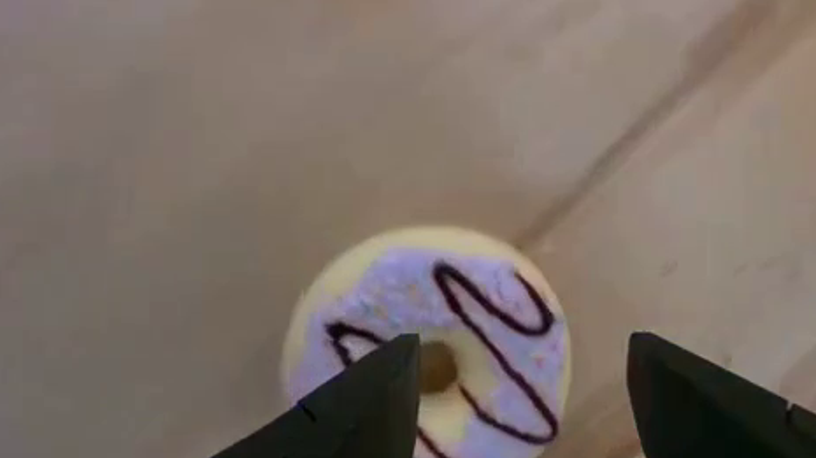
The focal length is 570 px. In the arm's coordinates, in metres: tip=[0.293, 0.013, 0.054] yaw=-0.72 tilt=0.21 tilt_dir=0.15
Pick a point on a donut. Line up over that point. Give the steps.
Donut: pixel (439, 283)
Going straight down, the gripper lands at: (496, 300)
Offset right in the image ≈ -0.015 m
Offset up in the image ≈ 0.004 m
Image right, in the arm's axes = (cos(yaw), sin(yaw)) = (cos(-0.72), sin(-0.72)) = (0.752, -0.659)
Image up, in the arm's axes = (-sin(yaw), cos(yaw)) = (0.659, 0.752)
Move = offset right · image right + offset up · image up = -0.015 · (0.752, -0.659) + 0.004 · (0.659, 0.752) = (-0.009, 0.013) m
Target = tip + move = (0.293, 0.013) + (-0.009, 0.013) = (0.284, 0.026) m
Distance to move = √((-0.009)² + 0.013²) = 0.016 m
Lined up to begin with (within 0.02 m)? 0.016 < 0.02, so yes
